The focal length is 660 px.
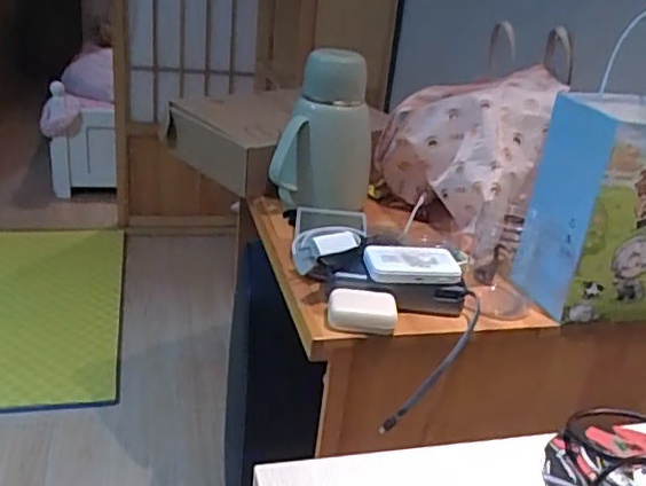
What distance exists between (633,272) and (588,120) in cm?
18.7

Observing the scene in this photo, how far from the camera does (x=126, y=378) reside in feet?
6.111

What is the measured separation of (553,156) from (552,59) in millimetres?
461

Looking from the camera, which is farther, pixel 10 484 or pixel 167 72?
pixel 167 72

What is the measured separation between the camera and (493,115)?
96.1cm

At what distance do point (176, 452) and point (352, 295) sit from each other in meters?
1.102

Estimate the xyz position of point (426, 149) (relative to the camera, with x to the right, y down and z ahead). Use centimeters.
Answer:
(15.9, -14.3, 100.3)

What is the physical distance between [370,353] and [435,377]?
82 mm

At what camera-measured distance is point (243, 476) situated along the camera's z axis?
1177mm

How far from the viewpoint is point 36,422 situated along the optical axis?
5.688 ft

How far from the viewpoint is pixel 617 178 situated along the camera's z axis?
69.6cm

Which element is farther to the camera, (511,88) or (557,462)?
(511,88)

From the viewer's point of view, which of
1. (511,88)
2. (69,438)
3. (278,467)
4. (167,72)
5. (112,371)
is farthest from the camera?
(167,72)

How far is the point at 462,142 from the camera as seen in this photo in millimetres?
977

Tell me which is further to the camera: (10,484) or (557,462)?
(10,484)

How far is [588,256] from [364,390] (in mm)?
292

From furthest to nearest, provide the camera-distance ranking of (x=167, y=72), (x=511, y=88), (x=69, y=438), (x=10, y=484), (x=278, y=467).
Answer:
1. (x=167, y=72)
2. (x=69, y=438)
3. (x=10, y=484)
4. (x=511, y=88)
5. (x=278, y=467)

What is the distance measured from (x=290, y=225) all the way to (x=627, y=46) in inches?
20.04

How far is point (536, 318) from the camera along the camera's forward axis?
77.8 cm

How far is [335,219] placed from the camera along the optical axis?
956 mm

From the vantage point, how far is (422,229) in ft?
3.263

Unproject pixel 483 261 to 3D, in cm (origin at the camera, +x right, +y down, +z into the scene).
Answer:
(21.7, 2.6, 88.6)

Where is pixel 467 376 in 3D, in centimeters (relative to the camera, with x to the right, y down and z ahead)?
(17.6, 16.2, 79.5)
